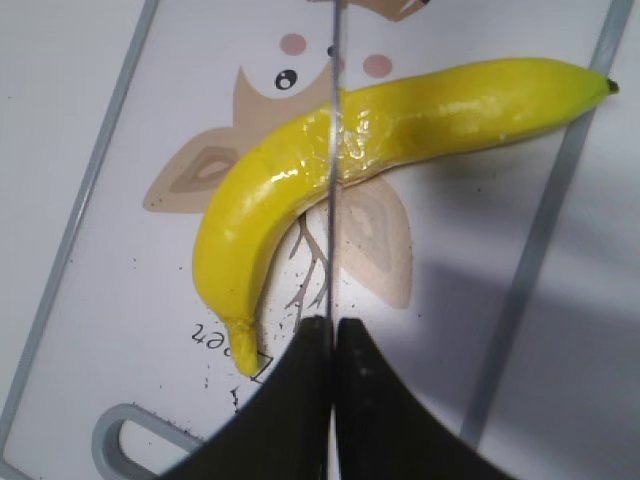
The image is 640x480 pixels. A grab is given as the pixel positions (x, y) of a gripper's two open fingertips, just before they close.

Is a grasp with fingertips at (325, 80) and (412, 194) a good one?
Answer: Yes

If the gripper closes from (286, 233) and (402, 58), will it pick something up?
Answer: No

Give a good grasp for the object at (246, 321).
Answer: [[295, 92], [387, 208]]

